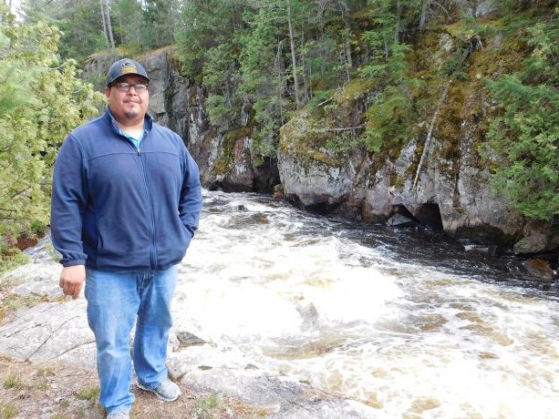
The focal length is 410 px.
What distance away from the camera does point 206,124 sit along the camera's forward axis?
2850 centimetres

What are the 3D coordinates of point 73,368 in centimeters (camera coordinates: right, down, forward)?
(-211, 163, 421)

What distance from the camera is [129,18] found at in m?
37.8

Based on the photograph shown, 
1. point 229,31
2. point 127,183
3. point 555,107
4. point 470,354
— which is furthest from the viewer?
point 229,31

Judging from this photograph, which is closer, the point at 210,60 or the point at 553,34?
the point at 553,34

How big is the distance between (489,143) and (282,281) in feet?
22.2

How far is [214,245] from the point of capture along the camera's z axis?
40.1ft

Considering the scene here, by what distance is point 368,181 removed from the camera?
1512 cm

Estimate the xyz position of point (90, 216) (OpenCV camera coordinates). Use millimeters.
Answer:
(-1263, 45, 2753)

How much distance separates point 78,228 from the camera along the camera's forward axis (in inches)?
104

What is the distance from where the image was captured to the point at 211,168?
83.2ft

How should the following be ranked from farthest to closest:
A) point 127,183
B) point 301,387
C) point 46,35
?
point 46,35 → point 301,387 → point 127,183

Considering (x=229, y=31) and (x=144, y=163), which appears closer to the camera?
(x=144, y=163)

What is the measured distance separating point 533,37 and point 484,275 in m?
6.44

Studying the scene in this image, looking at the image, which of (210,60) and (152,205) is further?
(210,60)

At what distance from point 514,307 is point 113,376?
722cm

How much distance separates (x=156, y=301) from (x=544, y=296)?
8.05 metres

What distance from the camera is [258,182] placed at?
22.7 metres

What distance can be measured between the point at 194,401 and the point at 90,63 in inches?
1567

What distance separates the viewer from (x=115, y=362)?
2.92 m

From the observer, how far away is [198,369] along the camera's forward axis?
4212mm

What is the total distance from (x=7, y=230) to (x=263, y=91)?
17473mm

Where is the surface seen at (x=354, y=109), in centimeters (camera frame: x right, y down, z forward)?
(301, -402, 1644)
